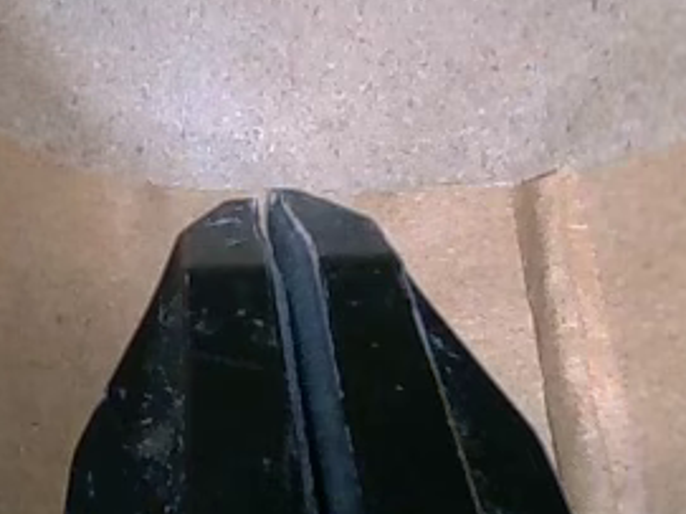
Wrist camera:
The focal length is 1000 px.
Of the surface at (335, 360) and the surface at (89, 165), nearest the camera position is the surface at (335, 360).
Of the surface at (659, 500) and the surface at (477, 479), the one with the larger depth is the surface at (659, 500).
The z-distance from the camera to the surface at (667, 370) is 119mm.
